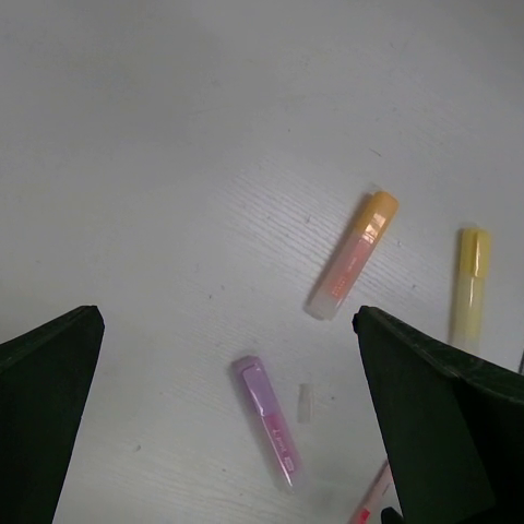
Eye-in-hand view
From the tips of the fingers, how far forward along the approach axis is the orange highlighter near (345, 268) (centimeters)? 13.9
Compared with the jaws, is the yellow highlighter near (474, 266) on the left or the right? right
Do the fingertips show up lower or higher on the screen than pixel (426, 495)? higher
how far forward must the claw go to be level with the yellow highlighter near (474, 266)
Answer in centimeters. 15.7
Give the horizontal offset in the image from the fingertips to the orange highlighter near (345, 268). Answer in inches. right by 3.5
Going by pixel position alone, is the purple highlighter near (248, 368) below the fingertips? yes
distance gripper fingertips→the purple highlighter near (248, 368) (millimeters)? 192
